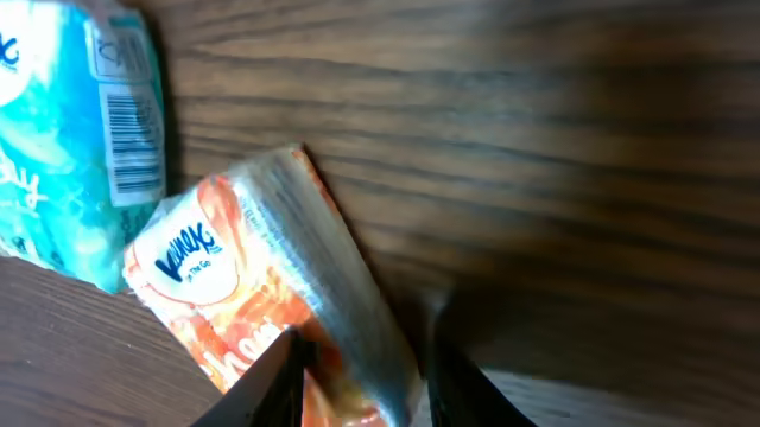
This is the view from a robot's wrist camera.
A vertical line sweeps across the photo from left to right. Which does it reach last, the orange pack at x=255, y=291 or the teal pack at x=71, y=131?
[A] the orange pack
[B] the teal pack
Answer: A
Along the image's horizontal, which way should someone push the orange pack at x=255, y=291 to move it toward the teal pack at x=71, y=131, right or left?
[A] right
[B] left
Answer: B
